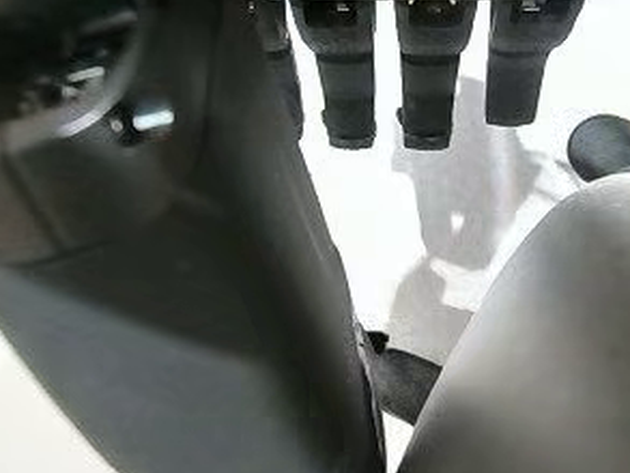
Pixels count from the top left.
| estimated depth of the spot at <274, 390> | 2.6 inches |
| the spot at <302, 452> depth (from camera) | 2.9 inches |
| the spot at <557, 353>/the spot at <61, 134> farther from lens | The spot at <557, 353> |
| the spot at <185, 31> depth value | 2.0 inches |
